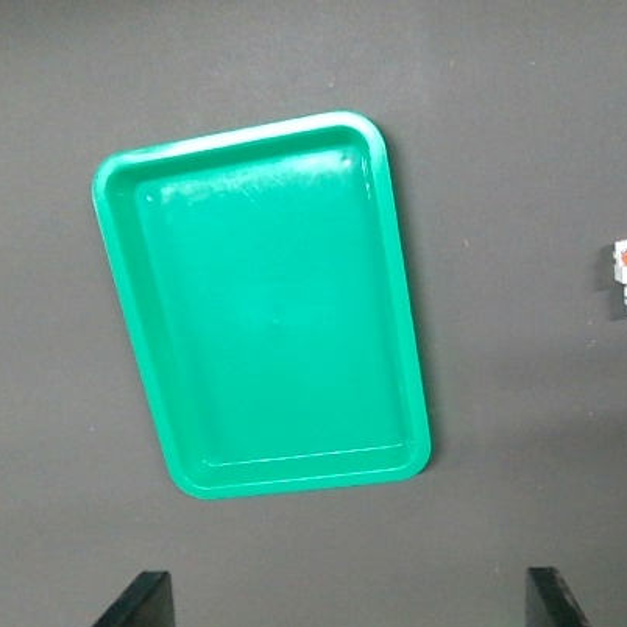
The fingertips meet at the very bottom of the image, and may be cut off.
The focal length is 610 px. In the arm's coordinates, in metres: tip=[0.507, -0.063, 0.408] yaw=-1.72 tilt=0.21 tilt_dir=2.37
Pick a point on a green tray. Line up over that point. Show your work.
Green tray: pixel (251, 240)
Where the gripper would land: (431, 335)
Error right in the picture ≈ -0.163 m
Error up in the picture ≈ 0.089 m
Picture right, in the arm's axes = (cos(yaw), sin(yaw)) = (cos(-1.72), sin(-1.72)) = (-0.149, -0.989)
Picture up, in the arm's axes = (-sin(yaw), cos(yaw)) = (0.989, -0.149)
Move = error right × picture right + error up × picture up = -0.163 × (-0.149, -0.989) + 0.089 × (0.989, -0.149) = (0.112, 0.148) m
Target = tip + move = (0.507, -0.063) + (0.112, 0.148) = (0.619, 0.085) m
Length of the move = √(0.112² + 0.148²) = 0.186 m
Lined up already (within 0.02 m)? 0.186 ≥ 0.02, so no
